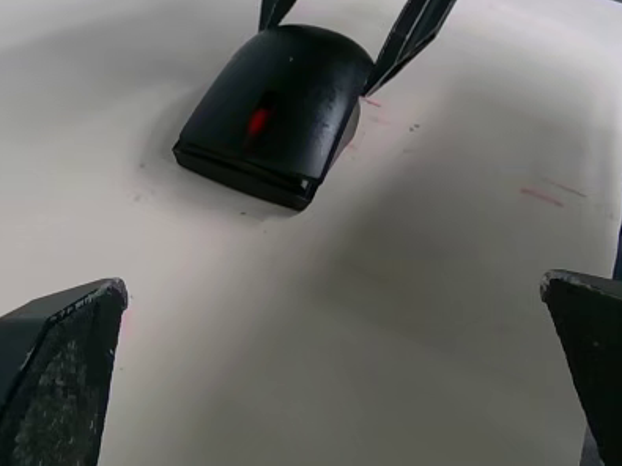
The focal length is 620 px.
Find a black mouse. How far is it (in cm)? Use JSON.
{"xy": [268, 131], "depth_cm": 23.9}
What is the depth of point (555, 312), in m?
0.101
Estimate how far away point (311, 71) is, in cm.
25.9
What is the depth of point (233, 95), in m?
0.250
